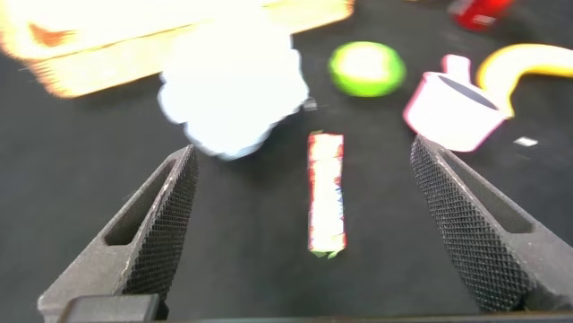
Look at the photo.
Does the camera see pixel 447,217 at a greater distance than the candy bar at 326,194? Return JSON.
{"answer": false}
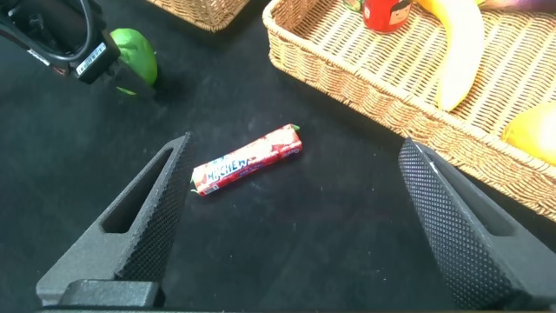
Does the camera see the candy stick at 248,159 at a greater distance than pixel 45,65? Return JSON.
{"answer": false}
